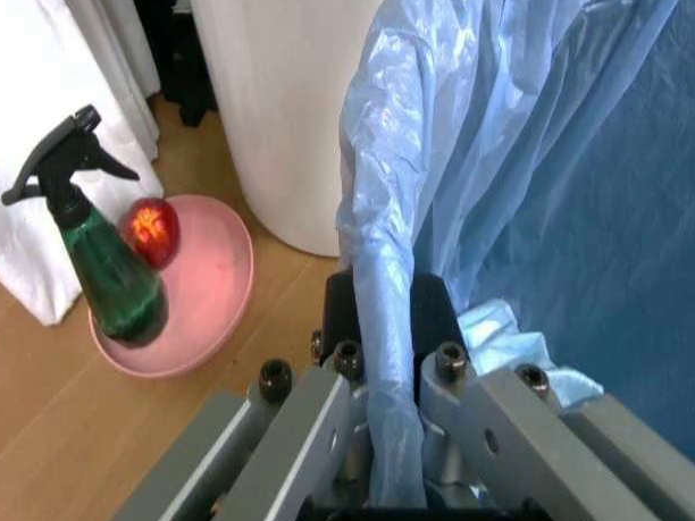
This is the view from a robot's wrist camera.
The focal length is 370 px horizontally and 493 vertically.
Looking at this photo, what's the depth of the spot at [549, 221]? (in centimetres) 22.6 cm
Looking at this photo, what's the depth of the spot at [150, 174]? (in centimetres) 51.7 cm
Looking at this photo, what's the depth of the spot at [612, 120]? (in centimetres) 18.8 cm
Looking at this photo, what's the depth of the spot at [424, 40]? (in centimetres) 12.5 cm
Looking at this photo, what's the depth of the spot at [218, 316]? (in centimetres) 49.0 cm
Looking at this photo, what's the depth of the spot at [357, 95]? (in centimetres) 11.9 cm
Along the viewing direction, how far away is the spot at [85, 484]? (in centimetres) 40.3 cm
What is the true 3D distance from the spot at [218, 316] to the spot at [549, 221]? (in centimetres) 40.3 cm
